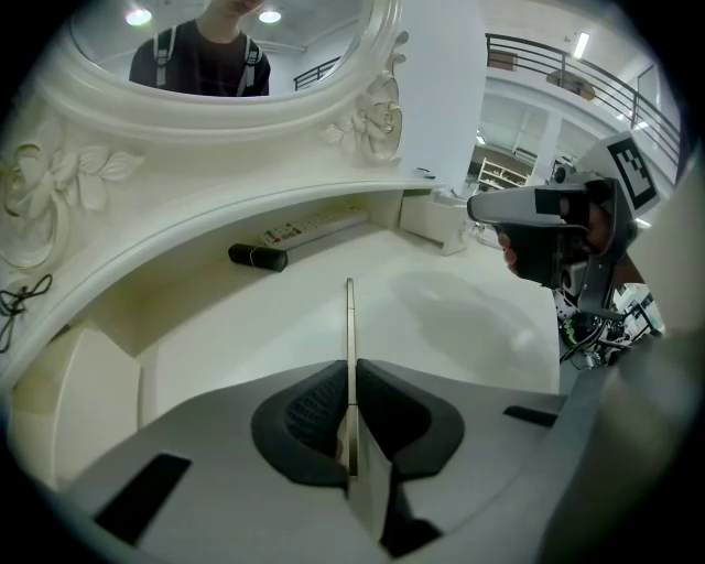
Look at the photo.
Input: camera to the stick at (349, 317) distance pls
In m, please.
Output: That's 0.145 metres.
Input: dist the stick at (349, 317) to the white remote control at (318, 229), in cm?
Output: About 15.1 centimetres apart.
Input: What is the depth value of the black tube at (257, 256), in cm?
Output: About 17.9 centimetres from the camera.
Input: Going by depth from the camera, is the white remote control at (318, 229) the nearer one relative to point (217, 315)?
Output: no
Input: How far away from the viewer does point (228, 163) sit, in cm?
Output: Maybe 14.5 centimetres.
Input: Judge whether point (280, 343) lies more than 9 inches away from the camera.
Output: no
